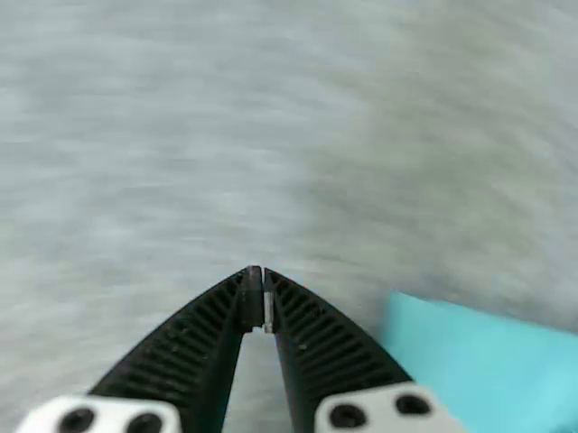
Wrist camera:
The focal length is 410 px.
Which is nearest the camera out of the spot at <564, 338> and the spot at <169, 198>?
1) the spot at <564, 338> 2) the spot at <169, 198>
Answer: 2
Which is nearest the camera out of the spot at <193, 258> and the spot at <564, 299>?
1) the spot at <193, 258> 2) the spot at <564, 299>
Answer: 1
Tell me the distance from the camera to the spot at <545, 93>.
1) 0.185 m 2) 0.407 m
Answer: 1
